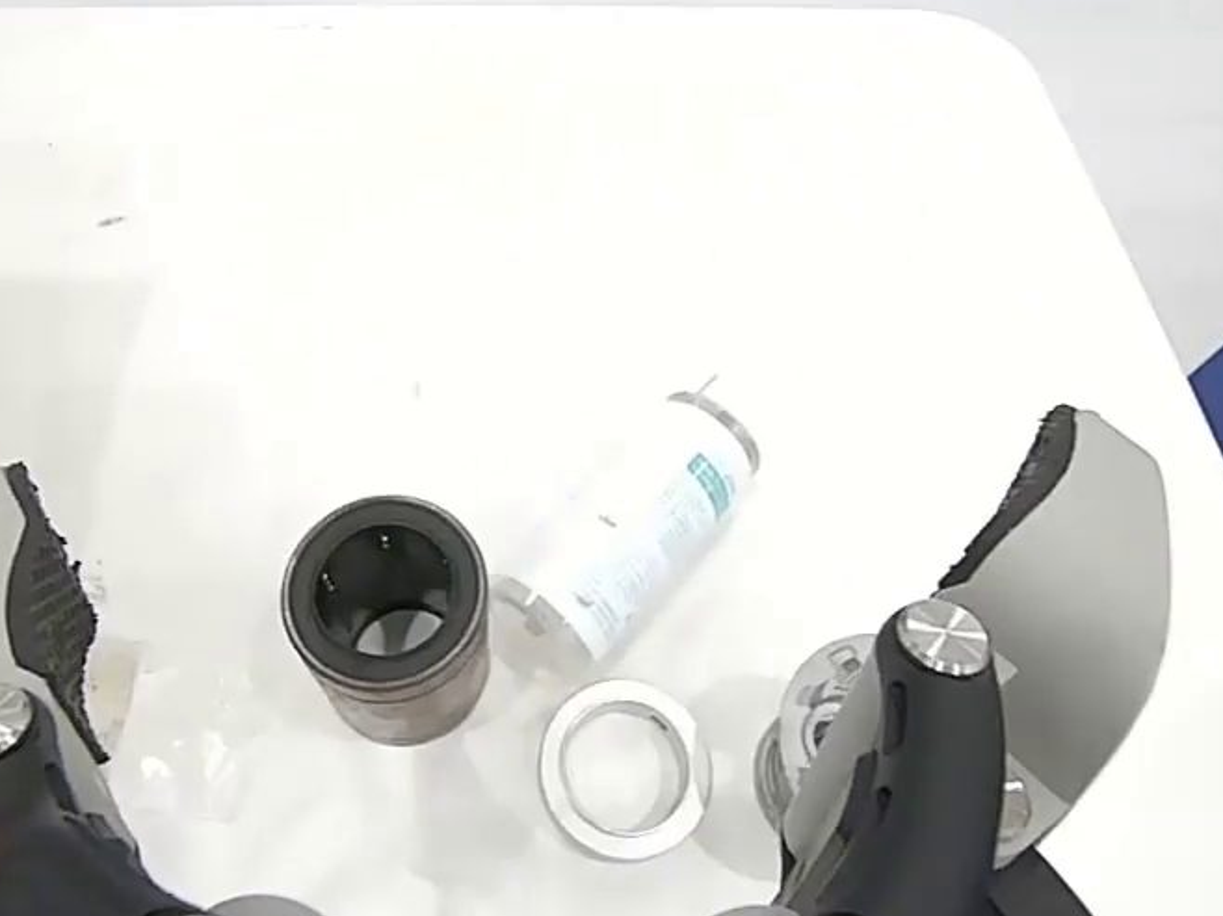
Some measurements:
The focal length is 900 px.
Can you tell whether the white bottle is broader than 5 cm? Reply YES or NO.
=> NO.
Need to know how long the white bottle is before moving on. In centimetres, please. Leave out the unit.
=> 10
